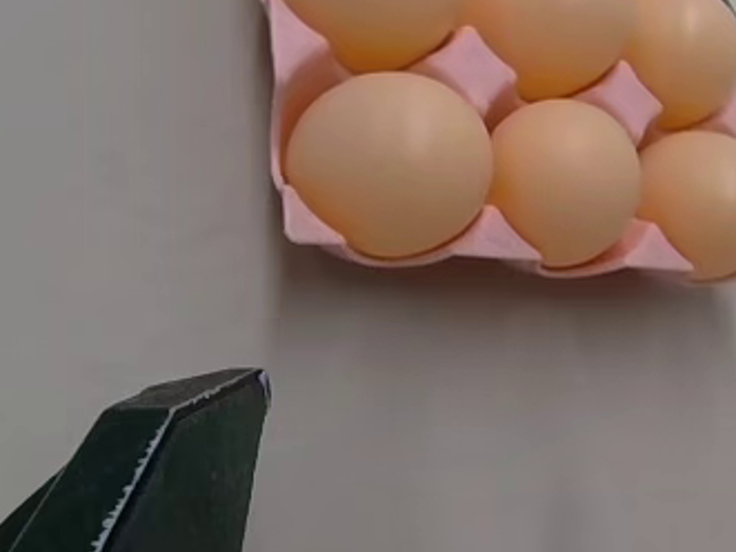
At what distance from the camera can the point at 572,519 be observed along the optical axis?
187 millimetres

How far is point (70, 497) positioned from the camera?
6.7 centimetres

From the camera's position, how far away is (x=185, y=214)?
19.7 cm

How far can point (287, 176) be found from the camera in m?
0.18

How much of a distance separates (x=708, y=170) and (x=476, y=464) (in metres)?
0.09

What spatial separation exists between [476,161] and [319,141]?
3.1 centimetres

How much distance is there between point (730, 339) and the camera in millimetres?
227

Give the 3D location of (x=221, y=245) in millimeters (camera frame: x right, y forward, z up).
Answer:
(-31, 196, 6)

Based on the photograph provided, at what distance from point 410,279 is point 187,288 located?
0.166ft

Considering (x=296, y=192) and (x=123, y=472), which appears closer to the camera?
(x=123, y=472)

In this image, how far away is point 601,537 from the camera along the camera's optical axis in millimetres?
187

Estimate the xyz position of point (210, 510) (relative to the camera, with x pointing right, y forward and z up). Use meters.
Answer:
(-0.015, 0.082, -0.022)

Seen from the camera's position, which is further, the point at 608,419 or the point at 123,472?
the point at 608,419

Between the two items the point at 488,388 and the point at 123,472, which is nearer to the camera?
the point at 123,472

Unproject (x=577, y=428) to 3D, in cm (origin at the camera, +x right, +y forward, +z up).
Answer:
(4.9, 20.0, -3.6)

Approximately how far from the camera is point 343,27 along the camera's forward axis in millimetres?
183

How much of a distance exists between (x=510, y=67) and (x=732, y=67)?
0.07 metres

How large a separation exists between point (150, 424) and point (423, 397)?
12.2 centimetres

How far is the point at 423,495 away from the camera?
7.04 inches

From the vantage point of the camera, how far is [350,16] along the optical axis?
0.18m

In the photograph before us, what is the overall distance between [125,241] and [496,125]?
3.24 inches
